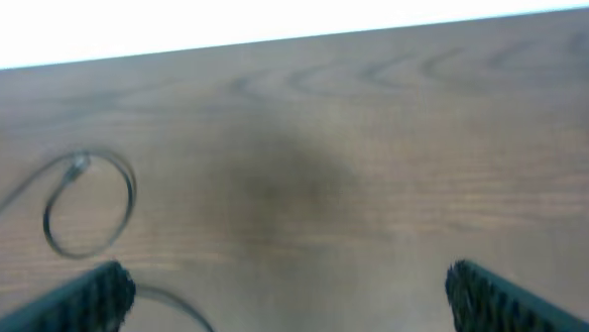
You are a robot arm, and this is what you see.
In this photo, of pixel 94,288 and pixel 364,154, the more distant one is pixel 364,154.
Between pixel 150,76 and pixel 565,178, the greater distance from the camera belongs to pixel 150,76.
The estimated distance from pixel 565,178 to pixel 150,76 is 0.58m.
The depth of pixel 21,270 is 0.36m.
Straight-line distance, pixel 94,288 to pixel 417,191: 0.38m.
Depth-wise, of pixel 46,84 and pixel 417,191, the nearer is pixel 417,191.
